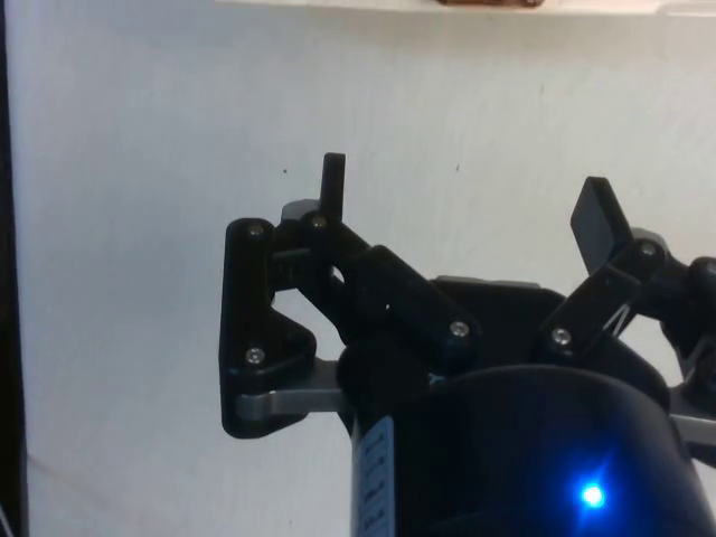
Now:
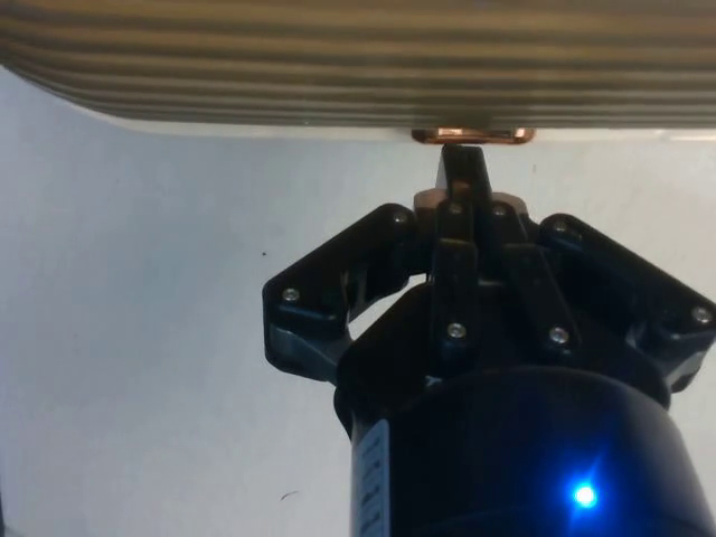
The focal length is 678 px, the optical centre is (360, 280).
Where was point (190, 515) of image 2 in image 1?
[207, 436]
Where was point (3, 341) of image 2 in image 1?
[36, 255]
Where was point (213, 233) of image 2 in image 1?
[236, 149]
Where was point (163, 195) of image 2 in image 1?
[191, 110]
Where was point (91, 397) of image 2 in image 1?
[116, 314]
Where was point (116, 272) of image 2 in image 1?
[145, 187]
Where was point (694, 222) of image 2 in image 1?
[691, 144]
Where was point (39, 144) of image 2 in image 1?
[77, 58]
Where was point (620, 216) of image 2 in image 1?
[622, 137]
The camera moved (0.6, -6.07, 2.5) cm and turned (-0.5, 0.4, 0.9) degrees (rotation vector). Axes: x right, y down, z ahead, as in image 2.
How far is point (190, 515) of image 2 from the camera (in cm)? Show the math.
Same point in image 1: (207, 436)
Lens distortion: small
With the camera's turn undone = (207, 436) rotated by (0.5, -0.4, -0.9) degrees = (205, 432)
Parallax in y = 432 - 515 = -83 px
Pixels from centre = 432 - 280 = 152 px
Depth = (focal length * move down - pixels from centre * move ahead) / parallax = (678 * (-6.07) - 152 * 2.5) / (-83) = (-4115.46 - 380) / (-83) = -4495.46 / (-83) = 54.2 cm
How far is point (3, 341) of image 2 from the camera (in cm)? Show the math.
Same point in image 1: (36, 255)
Lens distortion: small
With the camera's turn undone = (36, 255) rotated by (0.5, -0.4, -0.9) degrees = (30, 254)
Parallax in y = 254 - 341 = -87 px
Pixels from centre = 254 - 280 = -26 px
Depth = (focal length * move down - pixels from centre * move ahead) / parallax = (678 * (-6.07) - (-26) * 2.5) / (-87) = (-4115.46 - (-65)) / (-87) = -4050.46 / (-87) = 46.6 cm
